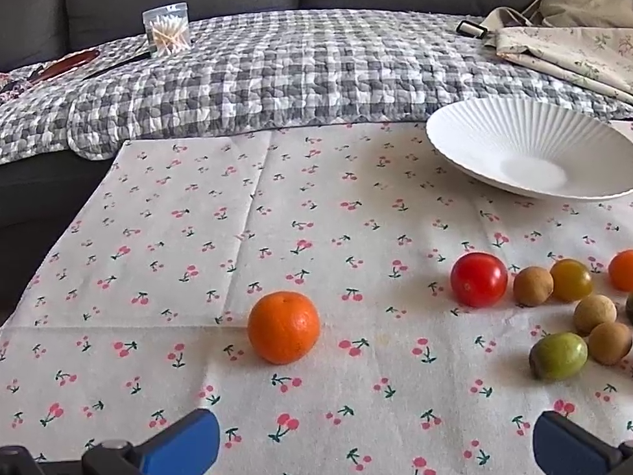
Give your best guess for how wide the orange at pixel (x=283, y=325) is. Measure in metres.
0.041 metres
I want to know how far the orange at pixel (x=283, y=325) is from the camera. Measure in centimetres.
26.4 centimetres
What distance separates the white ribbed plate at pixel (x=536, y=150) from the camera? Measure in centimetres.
46.6 centimetres
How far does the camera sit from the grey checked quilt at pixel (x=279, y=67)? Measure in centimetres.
52.1 centimetres
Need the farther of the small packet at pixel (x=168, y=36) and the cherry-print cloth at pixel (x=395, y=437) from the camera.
the small packet
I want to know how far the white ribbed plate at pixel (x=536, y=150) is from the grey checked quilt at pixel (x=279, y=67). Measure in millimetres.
310 millimetres
